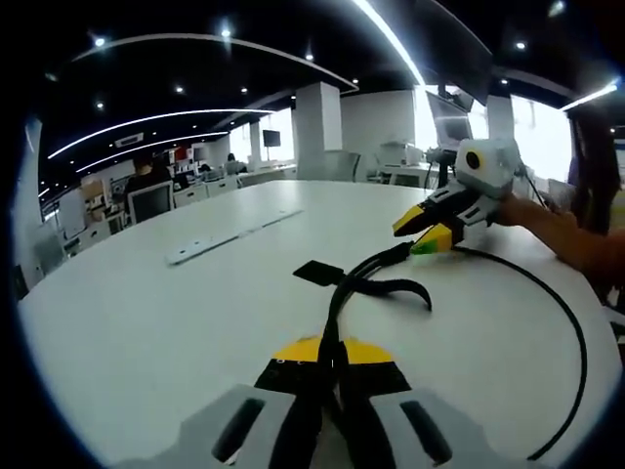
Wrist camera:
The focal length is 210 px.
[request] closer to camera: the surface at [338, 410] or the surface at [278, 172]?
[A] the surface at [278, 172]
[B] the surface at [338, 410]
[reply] B
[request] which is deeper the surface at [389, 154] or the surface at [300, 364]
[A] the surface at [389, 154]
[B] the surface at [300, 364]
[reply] A
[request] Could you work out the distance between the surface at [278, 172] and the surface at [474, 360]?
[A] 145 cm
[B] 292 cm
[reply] B
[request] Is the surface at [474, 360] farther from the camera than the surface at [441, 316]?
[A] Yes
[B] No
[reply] B
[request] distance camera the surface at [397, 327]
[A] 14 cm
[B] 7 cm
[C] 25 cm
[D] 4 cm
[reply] A
